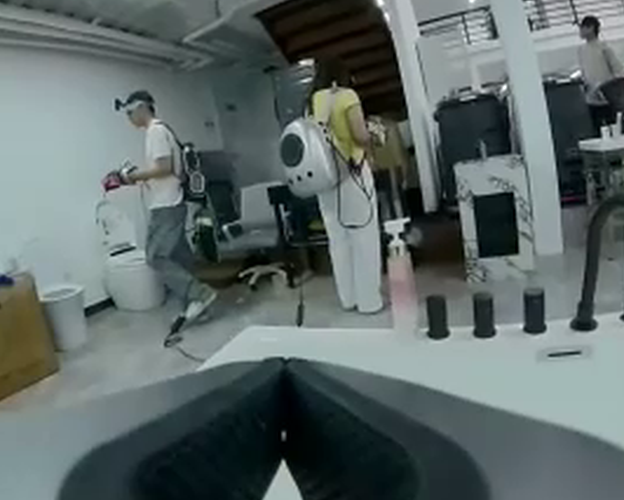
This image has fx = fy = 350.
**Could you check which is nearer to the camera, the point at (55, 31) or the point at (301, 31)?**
The point at (55, 31).

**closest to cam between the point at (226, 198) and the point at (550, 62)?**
The point at (226, 198).

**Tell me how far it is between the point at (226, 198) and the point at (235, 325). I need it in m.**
2.45 m.

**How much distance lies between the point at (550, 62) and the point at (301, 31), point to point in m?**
6.31 m.

